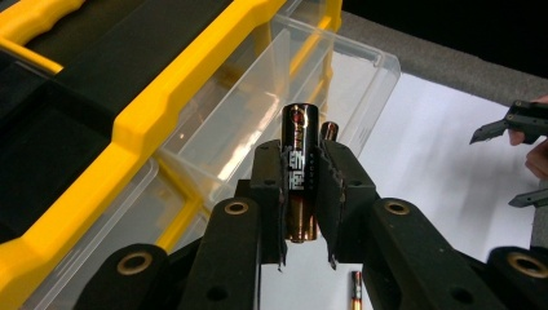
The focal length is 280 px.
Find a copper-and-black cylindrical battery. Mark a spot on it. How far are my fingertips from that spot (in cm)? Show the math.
Where the fingertips would meet: pixel (299, 171), depth: about 11.2 cm
Copper-and-black cylindrical battery: pixel (299, 118), depth: about 10.3 cm
Ahead = object depth - fingertip depth = 10.3 - 11.2 = -0.9 cm
Right of the fingertips: about -0.1 cm
Down from the fingertips: about -2.0 cm
Total distance = sqrt(ahead^2 + right^2 + down^2) = sqrt((-0.9)^2 + (-0.1)^2 + (-2.0)^2) = 2.2 cm
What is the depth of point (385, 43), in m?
1.307
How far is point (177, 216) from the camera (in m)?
0.207
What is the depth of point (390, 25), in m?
1.347
